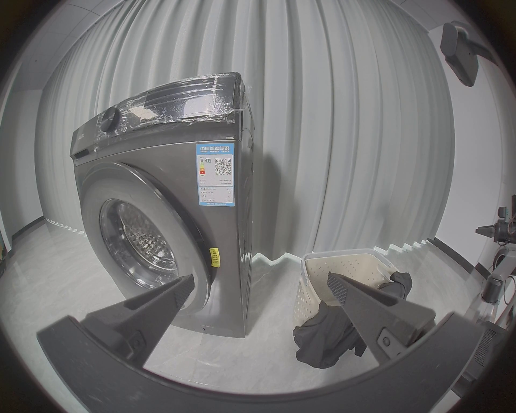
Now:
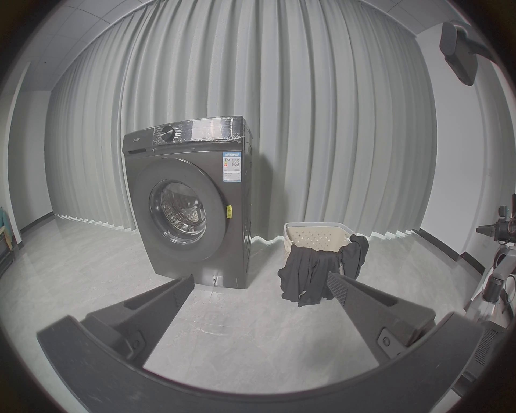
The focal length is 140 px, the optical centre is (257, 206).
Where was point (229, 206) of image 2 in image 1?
[214, 250]
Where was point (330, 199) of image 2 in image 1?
[349, 210]
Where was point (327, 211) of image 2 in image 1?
[345, 222]
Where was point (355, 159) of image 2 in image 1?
[380, 161]
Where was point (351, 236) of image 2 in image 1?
[394, 274]
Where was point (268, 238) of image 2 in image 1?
[273, 257]
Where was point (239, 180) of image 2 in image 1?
[230, 202]
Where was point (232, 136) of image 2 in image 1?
[215, 109]
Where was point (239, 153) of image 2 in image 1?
[229, 146]
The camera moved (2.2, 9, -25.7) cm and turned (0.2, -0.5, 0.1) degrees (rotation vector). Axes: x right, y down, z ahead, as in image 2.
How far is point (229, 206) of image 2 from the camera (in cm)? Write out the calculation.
Match in image 1: (214, 250)
Lens distortion: small
Without the rotation = (214, 250) rotated by (-0.2, 0.5, -0.1) degrees = (215, 250)
Disparity in y = 250 − 206 = 44 px
Pixels from centre = 250 − 206 = 44 px
Depth = (focal length × move down − pixels from centre × move ahead) ÷ disparity = (140 × 9 − 44 × (-25.7)) ÷ 44 = (1260 − (-1130.8)) ÷ 44 = 2390.8 ÷ 44 = 54.3 cm
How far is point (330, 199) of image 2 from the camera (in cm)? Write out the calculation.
Match in image 1: (349, 210)
Lens distortion: too large to triangulate
Depth ≈ 112.1 cm
